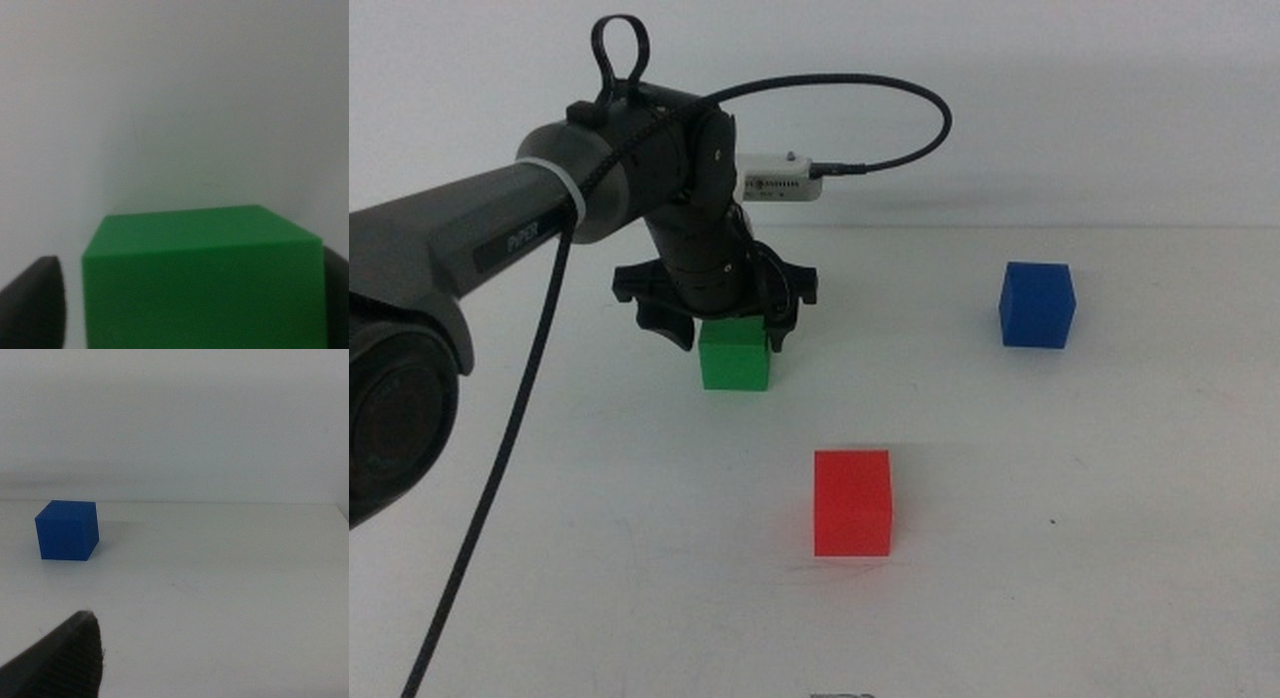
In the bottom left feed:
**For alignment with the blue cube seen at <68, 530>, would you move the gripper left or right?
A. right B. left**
B

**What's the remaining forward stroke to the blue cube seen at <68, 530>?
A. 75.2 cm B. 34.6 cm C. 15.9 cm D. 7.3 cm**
B

